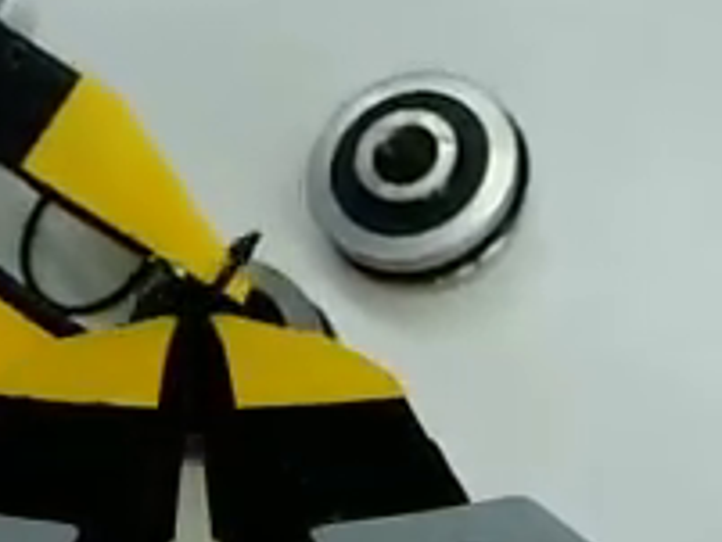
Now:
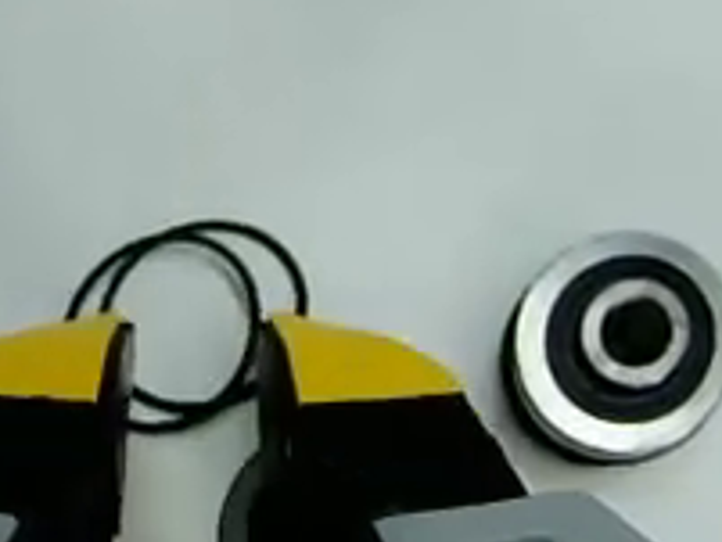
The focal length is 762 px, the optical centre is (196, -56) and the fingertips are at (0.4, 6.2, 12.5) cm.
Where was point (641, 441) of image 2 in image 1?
[437, 248]
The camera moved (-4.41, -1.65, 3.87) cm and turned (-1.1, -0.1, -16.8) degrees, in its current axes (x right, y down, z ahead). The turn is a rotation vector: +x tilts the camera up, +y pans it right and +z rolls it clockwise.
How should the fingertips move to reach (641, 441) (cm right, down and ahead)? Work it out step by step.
Match in image 1: (437, 248)
Lens distortion: too large to triangulate
Depth by eye: about 8.5 cm
Right of the camera: about 6.9 cm
Down from the camera: about 7.7 cm
From the fingertips = (right, down, depth) - fingertips = (6.9, 7.7, 8.5) - (0.4, 6.2, 12.5) = (6.5, 1.5, -4.0) cm
Between the fingers? no
